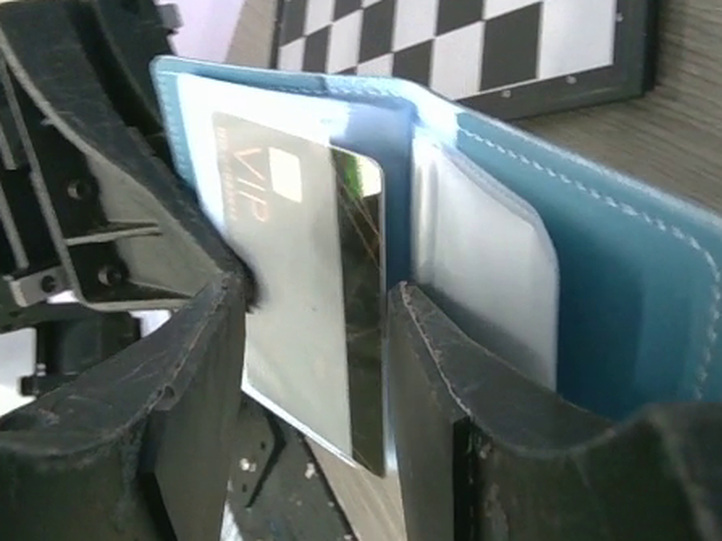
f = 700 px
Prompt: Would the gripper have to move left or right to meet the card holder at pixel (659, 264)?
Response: right

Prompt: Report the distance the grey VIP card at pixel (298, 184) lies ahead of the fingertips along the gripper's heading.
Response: approximately 0.7 in

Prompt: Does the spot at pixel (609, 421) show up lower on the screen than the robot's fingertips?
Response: yes

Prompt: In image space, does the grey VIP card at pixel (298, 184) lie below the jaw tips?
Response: no

